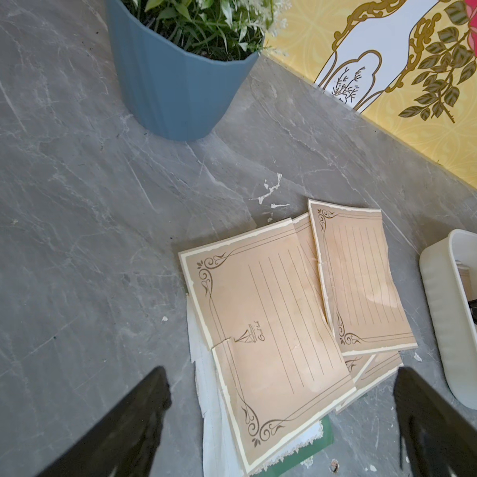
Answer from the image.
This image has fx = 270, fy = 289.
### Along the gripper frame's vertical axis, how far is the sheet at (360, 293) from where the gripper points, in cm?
down 13.2

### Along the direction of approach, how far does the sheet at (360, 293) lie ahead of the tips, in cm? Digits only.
20.6

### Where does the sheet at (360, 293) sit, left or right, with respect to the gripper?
right

